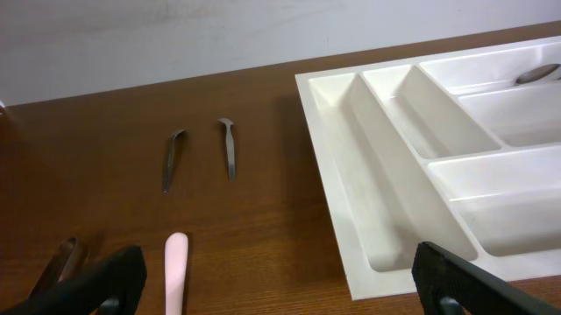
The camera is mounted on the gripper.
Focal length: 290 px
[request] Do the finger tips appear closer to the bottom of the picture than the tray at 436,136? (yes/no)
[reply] Yes
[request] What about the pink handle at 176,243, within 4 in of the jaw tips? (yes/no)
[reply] No
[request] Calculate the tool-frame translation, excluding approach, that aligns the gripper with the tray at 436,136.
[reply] Right 7.6 in, down 2.3 in
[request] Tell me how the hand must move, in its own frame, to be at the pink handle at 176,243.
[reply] Left 4.0 in, down 4.8 in, forward 5.4 in
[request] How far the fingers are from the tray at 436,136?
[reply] About 12.9 in
